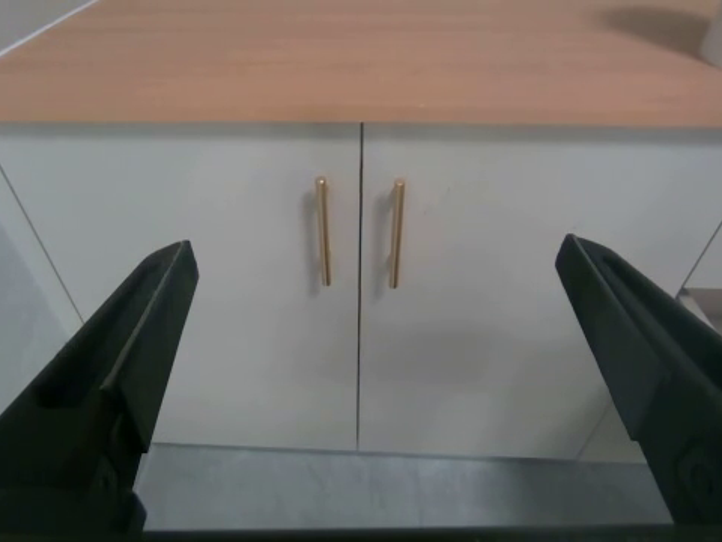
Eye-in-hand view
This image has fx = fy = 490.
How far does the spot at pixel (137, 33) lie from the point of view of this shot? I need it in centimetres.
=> About 63.8 cm
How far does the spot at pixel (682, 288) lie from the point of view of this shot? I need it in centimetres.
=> About 58.8 cm
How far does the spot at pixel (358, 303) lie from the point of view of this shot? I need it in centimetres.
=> About 62.0 cm
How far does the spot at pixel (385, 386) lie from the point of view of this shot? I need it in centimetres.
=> About 74.0 cm
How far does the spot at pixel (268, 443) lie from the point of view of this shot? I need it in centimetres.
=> About 86.2 cm
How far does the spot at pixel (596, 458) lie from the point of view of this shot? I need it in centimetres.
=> About 85.1 cm
